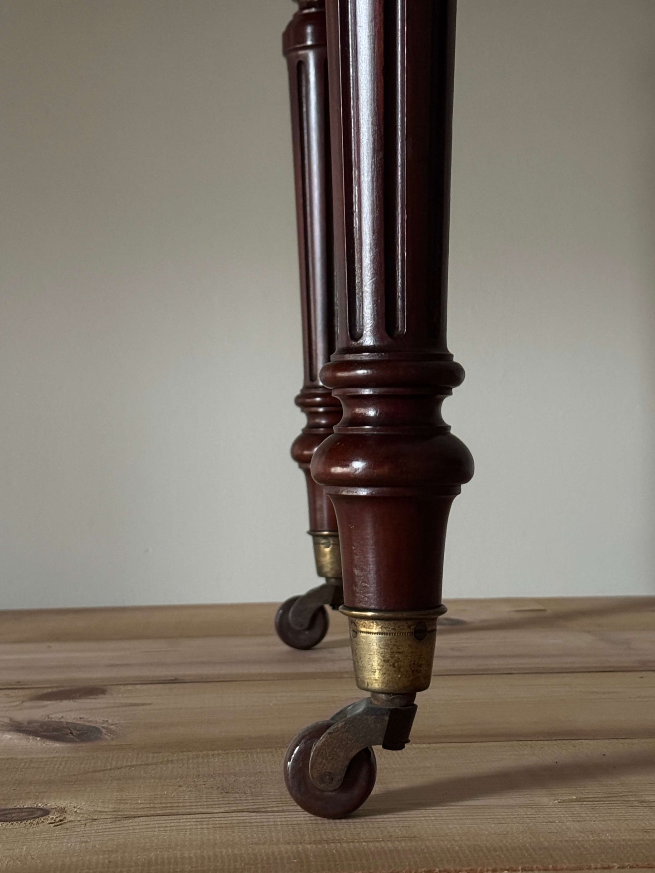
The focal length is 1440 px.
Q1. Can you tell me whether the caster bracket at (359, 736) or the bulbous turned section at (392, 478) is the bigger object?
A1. The bulbous turned section.

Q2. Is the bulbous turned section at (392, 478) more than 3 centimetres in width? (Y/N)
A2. Y.

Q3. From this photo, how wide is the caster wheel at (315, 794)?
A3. 3.8 centimetres.

